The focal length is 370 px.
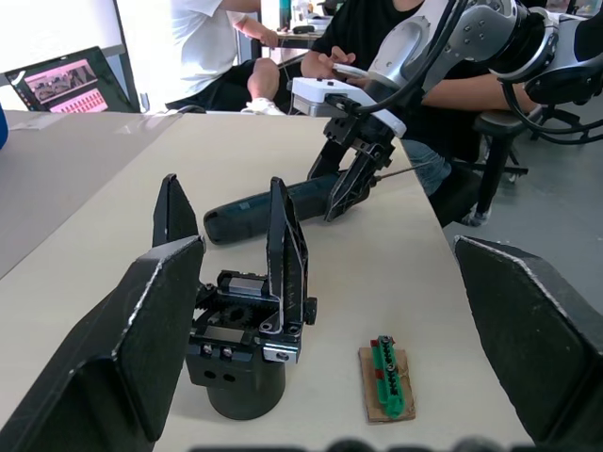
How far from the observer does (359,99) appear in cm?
32.6

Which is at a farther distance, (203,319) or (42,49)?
(42,49)

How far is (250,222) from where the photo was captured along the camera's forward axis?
1.142ft

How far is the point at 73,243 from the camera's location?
364 mm

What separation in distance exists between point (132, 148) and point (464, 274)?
0.586m

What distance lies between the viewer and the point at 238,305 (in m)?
0.209

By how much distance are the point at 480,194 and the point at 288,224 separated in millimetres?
1055

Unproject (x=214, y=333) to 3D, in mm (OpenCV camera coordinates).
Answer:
(-43, 54, 184)

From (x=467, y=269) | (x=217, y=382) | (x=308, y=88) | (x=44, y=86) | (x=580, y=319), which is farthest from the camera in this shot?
(x=44, y=86)

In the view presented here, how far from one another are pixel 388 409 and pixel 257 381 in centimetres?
8.0

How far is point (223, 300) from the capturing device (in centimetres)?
21.0

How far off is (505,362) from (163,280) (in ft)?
0.241

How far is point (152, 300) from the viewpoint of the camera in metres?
0.069

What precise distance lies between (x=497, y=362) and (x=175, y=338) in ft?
0.232

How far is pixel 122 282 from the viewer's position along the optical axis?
7.2cm

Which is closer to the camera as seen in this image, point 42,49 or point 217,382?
point 217,382

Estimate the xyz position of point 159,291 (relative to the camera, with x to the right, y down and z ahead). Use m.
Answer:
(-0.028, 0.013, 0.073)

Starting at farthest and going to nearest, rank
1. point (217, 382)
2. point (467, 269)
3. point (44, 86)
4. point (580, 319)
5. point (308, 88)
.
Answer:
point (44, 86)
point (308, 88)
point (217, 382)
point (467, 269)
point (580, 319)

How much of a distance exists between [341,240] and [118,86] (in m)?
1.060

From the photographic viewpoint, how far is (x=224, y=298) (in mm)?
211

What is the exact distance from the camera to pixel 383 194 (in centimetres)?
42.6

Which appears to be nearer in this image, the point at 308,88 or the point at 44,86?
the point at 308,88

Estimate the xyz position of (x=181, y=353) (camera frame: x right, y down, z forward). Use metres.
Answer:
(-0.027, 0.029, 0.083)
